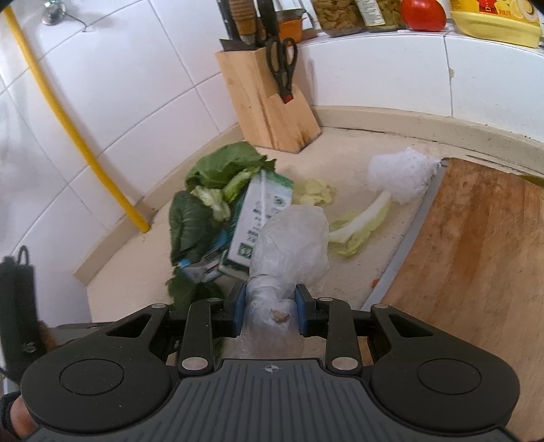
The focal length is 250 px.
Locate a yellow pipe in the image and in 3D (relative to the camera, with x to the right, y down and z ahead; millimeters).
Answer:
(68, 126), at (-357, -185, 311)

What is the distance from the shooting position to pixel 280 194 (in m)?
0.288

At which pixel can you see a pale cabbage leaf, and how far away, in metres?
(364,221), 0.259 metres

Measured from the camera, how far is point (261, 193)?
272mm

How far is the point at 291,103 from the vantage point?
39.6 cm

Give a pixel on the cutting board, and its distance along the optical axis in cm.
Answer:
(476, 255), 16.4 cm

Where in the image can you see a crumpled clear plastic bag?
(292, 245)

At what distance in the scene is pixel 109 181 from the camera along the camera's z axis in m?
0.398

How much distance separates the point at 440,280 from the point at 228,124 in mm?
529

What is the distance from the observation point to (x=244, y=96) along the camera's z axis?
40.7 cm

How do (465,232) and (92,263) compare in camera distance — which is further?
(92,263)

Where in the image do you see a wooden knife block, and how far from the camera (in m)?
[272, 105], 0.384 m

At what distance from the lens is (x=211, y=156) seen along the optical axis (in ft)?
0.946

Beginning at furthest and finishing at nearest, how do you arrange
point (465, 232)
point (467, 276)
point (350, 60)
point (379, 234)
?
point (350, 60), point (379, 234), point (465, 232), point (467, 276)

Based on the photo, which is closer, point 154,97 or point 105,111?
point 105,111

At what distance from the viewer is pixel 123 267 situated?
399mm

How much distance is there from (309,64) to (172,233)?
0.377 metres

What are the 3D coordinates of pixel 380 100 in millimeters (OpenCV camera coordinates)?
(181, -217, 354)

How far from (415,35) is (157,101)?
0.466 m

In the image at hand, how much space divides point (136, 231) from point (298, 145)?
35.5cm

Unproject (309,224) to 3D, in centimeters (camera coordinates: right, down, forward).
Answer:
(2.1, -0.4, 14.2)

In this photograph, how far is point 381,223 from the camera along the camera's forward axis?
0.830ft
